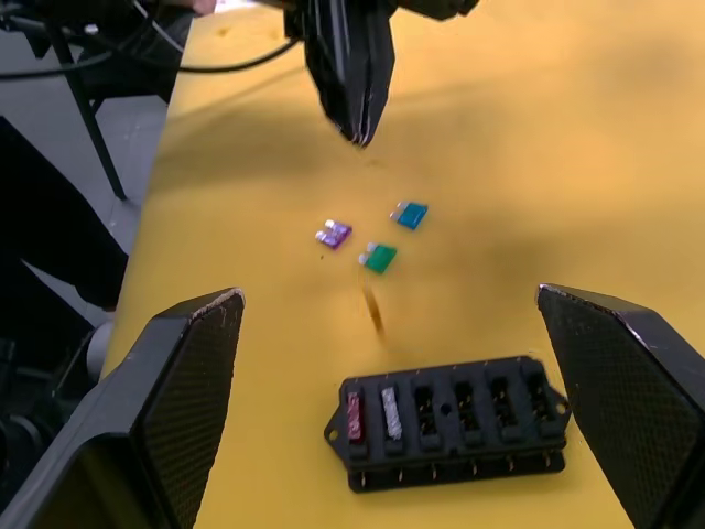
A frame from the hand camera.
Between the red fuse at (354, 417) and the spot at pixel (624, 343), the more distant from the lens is the red fuse at (354, 417).
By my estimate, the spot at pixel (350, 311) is 23.5 cm from the camera.
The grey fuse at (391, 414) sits 17.1 cm from the camera.
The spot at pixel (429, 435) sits 16.7 cm from the camera.
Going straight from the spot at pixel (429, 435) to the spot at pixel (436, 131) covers 21.0 cm.
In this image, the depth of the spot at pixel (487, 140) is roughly 28.9 cm.
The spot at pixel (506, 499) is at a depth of 17.5 cm.
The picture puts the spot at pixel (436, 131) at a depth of 30.0 cm.
